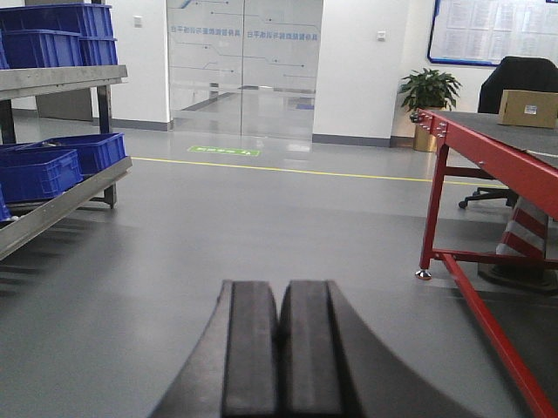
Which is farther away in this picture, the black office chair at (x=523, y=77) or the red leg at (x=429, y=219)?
black office chair
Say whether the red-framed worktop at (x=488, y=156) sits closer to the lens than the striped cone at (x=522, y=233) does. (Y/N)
Y
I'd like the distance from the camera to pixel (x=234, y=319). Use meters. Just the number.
0.10
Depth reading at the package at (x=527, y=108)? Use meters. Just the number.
1.88
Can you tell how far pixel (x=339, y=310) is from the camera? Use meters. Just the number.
0.10
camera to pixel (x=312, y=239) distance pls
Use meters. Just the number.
2.51
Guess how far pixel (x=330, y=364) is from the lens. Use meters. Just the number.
0.08
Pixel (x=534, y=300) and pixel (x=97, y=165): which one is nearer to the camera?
pixel (x=534, y=300)
